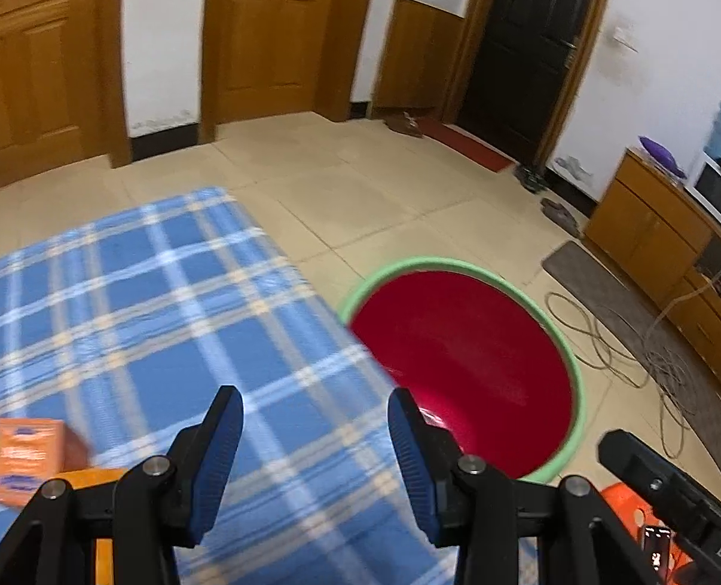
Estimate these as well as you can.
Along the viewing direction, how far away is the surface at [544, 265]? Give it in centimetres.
~146.2 centimetres
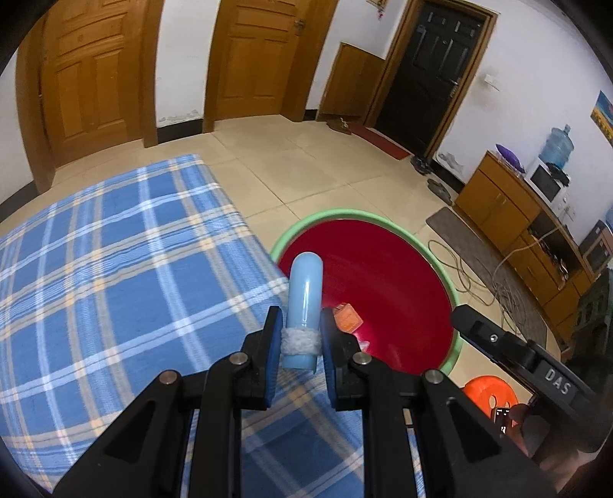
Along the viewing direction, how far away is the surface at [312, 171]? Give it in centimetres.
~142.7 centimetres
